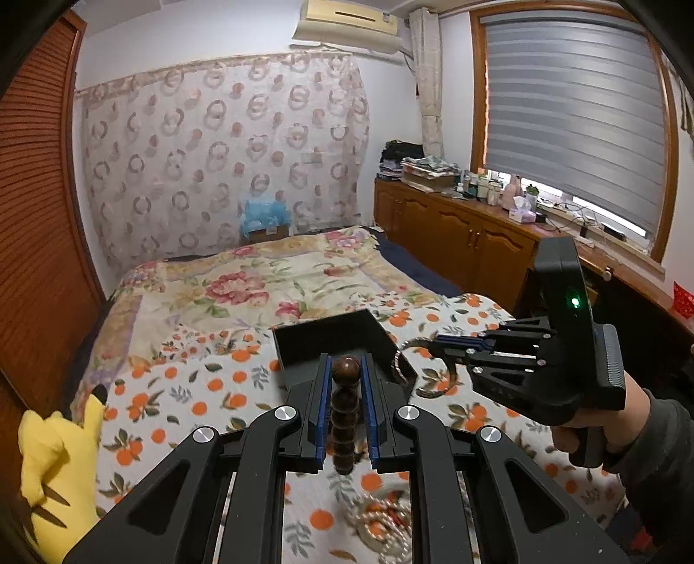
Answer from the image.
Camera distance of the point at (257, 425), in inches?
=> roughly 2.8in
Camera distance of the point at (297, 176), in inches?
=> roughly 75.9in
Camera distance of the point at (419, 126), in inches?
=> roughly 80.3in
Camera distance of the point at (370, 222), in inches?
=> roughly 94.4in
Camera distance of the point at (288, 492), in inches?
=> roughly 7.8in
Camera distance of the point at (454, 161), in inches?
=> roughly 72.0in
